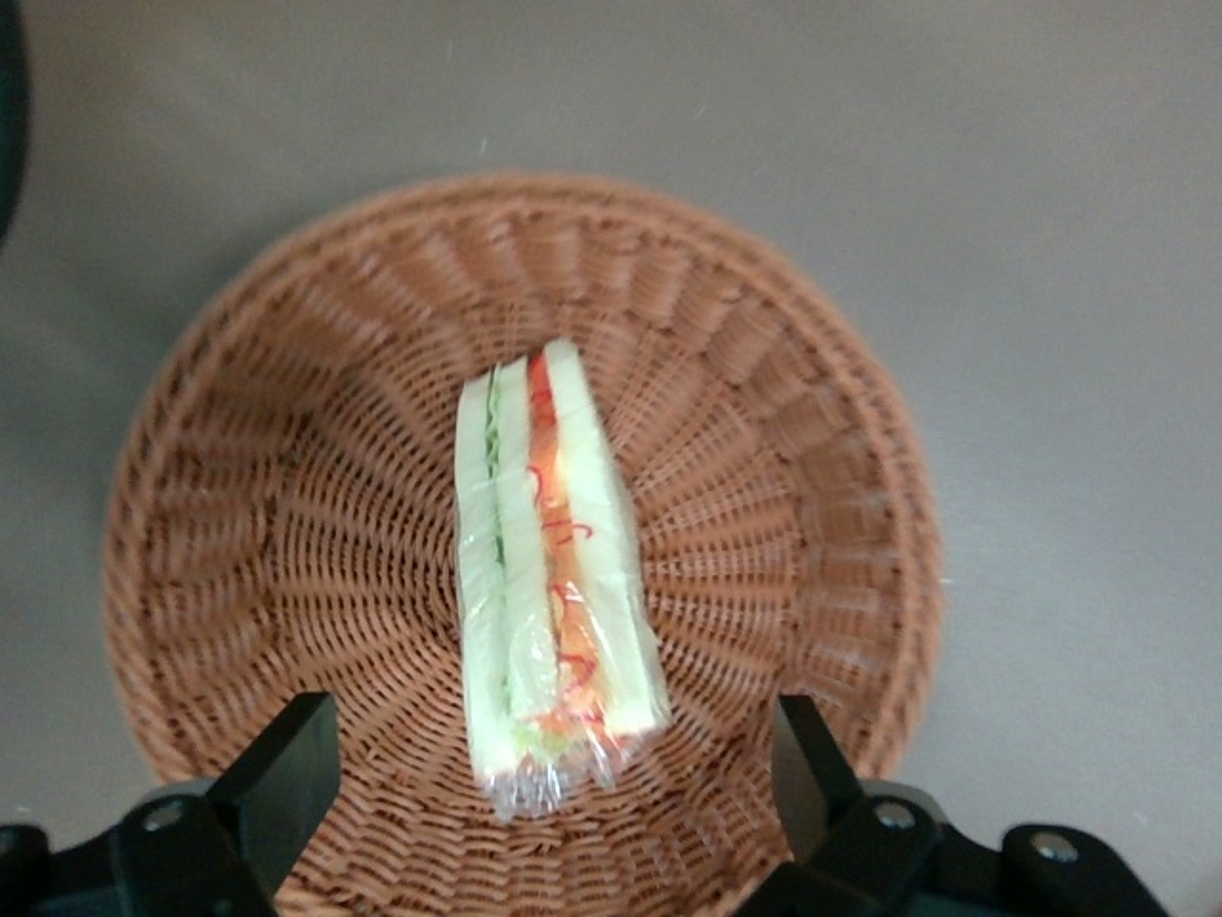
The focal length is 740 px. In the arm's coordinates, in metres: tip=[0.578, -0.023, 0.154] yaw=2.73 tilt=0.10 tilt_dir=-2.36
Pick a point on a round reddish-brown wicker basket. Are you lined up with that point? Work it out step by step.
Round reddish-brown wicker basket: pixel (281, 533)
Going straight down, the gripper lands at: (565, 660)
Offset right in the picture ≈ -0.116 m
Offset up in the picture ≈ 0.017 m
Picture right, in the arm's axes = (cos(yaw), sin(yaw)) = (cos(2.73), sin(2.73)) = (-0.916, 0.400)
Picture up, in the arm's axes = (-sin(yaw), cos(yaw)) = (-0.400, -0.916)
Move = offset right × picture right + offset up × picture up = -0.116 × (-0.916, 0.400) + 0.017 × (-0.400, -0.916) = (0.099, -0.062) m
New position = tip + move = (0.578, -0.023) + (0.099, -0.062) = (0.677, -0.085) m
Length of the move = √(0.099² + (-0.062)²) = 0.117 m
Lined up (within 0.02 m)? 0.117 ≥ 0.02, so no
